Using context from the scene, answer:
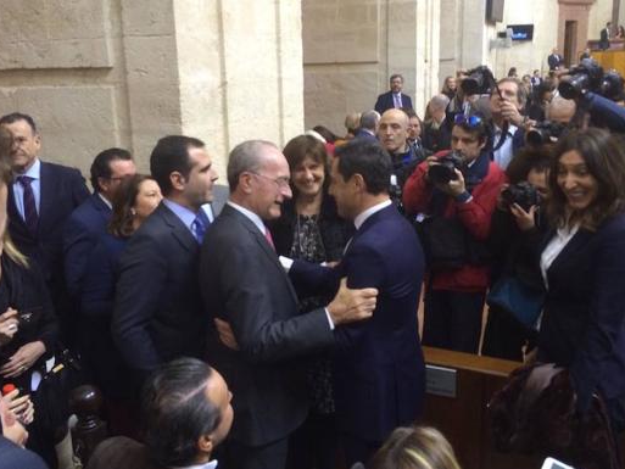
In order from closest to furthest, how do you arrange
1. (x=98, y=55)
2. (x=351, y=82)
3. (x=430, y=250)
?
(x=430, y=250), (x=98, y=55), (x=351, y=82)

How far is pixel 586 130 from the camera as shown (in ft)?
8.66

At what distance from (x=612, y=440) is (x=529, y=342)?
97 cm

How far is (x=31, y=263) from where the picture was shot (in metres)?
2.87

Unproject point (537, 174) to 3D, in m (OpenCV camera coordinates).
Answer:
(1.17, -0.31, 3.40)

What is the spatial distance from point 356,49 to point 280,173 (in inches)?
282

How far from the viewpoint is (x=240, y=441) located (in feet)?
7.96

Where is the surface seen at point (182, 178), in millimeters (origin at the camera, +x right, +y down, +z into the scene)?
(-539, -232, 2696)

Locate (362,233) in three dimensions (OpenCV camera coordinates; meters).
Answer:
(0.19, 0.00, 2.46)

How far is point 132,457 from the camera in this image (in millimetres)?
1752

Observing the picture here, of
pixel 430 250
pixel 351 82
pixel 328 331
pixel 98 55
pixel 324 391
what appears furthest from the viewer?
pixel 351 82

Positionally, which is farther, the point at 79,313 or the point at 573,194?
the point at 79,313

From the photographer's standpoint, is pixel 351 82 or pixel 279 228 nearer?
pixel 279 228

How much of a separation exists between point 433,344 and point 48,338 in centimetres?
208

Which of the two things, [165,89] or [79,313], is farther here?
[165,89]

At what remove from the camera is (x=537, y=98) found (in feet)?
27.3

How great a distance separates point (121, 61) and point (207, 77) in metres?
0.54

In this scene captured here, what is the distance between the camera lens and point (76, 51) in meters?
4.17

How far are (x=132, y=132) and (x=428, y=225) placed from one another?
1983 mm

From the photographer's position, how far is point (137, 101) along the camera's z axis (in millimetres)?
4075

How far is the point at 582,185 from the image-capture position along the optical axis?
8.39 ft

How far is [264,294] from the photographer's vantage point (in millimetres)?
2295

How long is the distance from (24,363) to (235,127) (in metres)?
2.20
